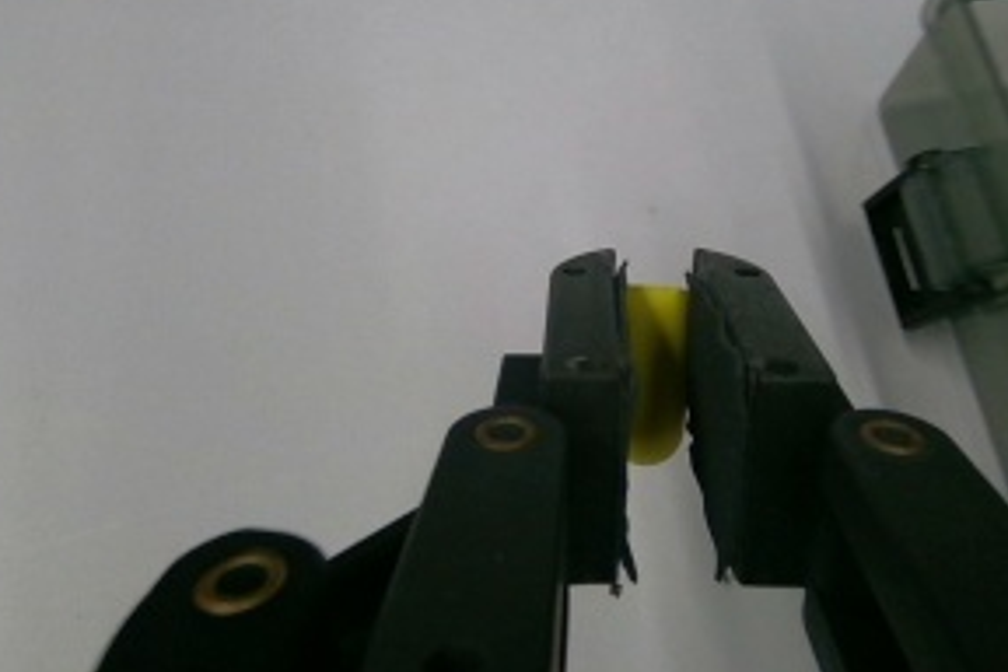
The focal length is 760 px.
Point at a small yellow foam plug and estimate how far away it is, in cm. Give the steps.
Position in the image: (656, 302)
Edge pixels: (658, 288), (658, 463)
Span in the image = 463 - 288 = 175 px
Actual span ≈ 2.2 cm
Distance = focal length · actual span / span in the image = 760 · 2.2 / 175 = 9.6 cm
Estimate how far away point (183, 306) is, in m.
0.156
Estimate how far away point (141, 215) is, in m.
0.163
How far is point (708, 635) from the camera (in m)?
0.135
